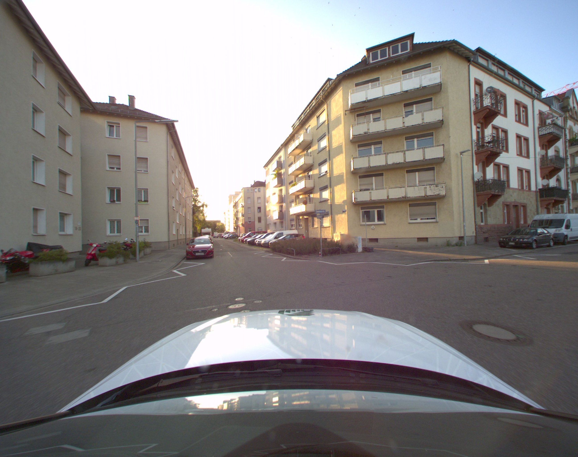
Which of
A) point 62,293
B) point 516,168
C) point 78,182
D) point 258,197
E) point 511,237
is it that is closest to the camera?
point 62,293

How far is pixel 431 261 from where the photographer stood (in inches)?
412

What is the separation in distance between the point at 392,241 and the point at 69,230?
24384mm

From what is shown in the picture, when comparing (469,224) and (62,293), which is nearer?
(62,293)

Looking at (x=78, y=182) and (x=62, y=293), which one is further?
(x=78, y=182)

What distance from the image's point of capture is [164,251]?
20641 mm

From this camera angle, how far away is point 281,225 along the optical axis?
125 ft

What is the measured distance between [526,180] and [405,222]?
17.0m

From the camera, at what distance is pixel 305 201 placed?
25509 mm

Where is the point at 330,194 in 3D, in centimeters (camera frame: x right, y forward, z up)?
(386, 2238, 330)

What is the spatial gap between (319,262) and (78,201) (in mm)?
18405

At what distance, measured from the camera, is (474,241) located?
17984 mm

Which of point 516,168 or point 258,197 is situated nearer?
point 516,168

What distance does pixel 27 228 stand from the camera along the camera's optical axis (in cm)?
1090

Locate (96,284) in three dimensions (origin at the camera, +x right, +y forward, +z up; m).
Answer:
(-6.85, 7.53, -1.97)

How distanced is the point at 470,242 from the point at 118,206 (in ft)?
104

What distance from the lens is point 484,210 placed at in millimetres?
19301

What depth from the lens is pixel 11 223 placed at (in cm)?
989

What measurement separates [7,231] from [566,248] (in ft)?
100.0

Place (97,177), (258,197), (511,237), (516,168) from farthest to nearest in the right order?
(258,197)
(516,168)
(97,177)
(511,237)

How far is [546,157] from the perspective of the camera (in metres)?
23.6

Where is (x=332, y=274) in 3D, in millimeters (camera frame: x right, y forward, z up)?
(1391, 7591, -1625)

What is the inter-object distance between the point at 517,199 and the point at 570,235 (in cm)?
580
